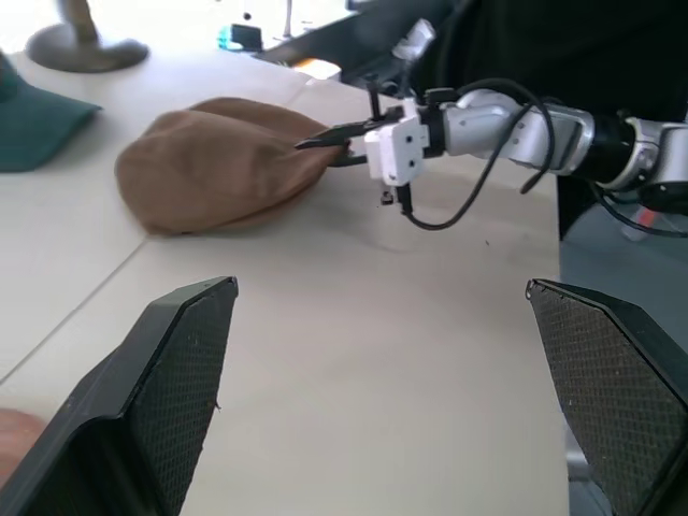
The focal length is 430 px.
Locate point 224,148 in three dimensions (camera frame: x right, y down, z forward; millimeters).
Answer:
(-107, -99, 373)

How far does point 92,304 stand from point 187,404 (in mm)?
316

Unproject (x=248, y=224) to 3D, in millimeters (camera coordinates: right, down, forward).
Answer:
(-86, -33, 381)

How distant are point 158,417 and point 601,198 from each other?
0.497 meters

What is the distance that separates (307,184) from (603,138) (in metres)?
0.264

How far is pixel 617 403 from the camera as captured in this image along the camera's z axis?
2.74 inches

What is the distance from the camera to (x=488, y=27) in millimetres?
638

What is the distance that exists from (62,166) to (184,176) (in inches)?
7.18

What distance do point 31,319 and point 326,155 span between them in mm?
279

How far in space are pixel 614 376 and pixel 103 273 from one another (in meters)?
0.382

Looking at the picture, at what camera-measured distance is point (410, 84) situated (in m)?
0.767

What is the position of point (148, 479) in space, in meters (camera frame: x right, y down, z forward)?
(-0.029, 0.032, 0.062)

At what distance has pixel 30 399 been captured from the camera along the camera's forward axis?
27.8cm

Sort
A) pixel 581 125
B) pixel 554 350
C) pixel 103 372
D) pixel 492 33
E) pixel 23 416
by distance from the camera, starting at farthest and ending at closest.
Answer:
pixel 492 33
pixel 581 125
pixel 23 416
pixel 554 350
pixel 103 372

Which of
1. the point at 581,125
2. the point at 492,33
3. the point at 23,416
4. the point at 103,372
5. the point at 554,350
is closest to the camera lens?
the point at 103,372

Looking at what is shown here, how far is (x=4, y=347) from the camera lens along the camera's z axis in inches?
11.84

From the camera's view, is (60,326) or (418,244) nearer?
(60,326)

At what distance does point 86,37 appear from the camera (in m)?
0.613

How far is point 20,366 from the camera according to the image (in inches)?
11.54

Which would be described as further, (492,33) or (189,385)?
(492,33)

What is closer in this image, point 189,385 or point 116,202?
point 189,385

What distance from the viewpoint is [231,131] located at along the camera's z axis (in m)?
0.388

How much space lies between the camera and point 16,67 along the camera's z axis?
1.879ft
